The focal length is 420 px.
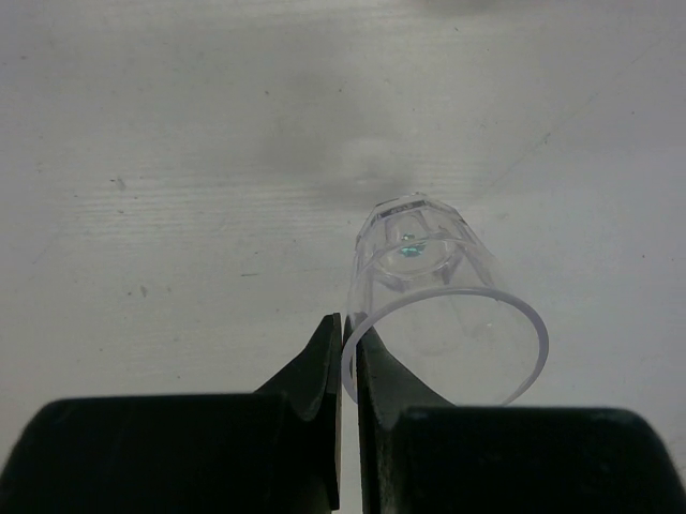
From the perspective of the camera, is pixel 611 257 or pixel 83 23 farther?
pixel 611 257

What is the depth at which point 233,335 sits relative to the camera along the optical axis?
26.2 centimetres

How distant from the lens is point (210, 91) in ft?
0.640

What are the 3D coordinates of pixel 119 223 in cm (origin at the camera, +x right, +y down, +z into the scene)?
(-12.3, -2.1, 22.2)

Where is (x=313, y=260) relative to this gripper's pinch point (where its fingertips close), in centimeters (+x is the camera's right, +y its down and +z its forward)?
(-2.0, -2.0, 9.3)

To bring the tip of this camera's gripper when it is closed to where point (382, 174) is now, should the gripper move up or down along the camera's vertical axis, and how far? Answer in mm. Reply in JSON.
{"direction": "up", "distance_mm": 65}

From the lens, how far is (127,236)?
0.741 ft

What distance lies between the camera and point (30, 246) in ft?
0.735

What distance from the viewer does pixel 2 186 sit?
0.682 ft

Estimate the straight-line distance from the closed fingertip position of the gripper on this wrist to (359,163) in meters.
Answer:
0.098

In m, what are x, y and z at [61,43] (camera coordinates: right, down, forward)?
(-0.126, -0.096, 0.181)

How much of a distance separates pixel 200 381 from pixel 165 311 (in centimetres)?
5.8

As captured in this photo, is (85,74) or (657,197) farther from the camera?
(657,197)

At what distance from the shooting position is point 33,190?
0.210 m

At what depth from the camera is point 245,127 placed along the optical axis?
204 millimetres

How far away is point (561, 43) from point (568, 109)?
0.106 feet

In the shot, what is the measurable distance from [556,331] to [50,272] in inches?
12.32

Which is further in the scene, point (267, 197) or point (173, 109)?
point (267, 197)

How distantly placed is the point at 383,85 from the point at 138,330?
199 millimetres

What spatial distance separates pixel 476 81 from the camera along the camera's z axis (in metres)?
0.203

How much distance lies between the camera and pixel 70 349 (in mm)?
258

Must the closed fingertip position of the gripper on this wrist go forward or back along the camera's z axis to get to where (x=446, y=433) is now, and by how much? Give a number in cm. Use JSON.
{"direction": "back", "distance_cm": 11.7}

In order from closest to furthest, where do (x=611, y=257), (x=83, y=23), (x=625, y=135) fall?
(x=83, y=23)
(x=625, y=135)
(x=611, y=257)

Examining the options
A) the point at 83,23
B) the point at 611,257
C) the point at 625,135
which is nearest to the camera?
the point at 83,23

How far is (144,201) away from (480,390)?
250 millimetres

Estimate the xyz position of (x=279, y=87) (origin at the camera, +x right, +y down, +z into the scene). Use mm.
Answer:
(-34, -83, 197)

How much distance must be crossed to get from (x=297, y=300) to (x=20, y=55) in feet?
0.572
